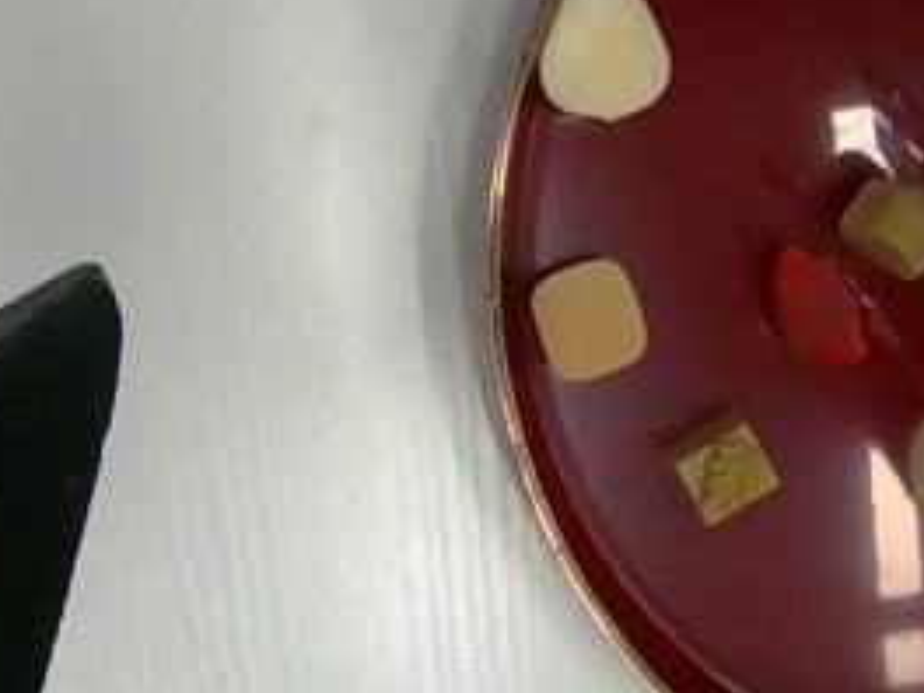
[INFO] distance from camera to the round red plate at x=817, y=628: 0.354 meters
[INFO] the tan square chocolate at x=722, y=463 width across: 0.021 meters
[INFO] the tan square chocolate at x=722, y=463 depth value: 0.336 meters
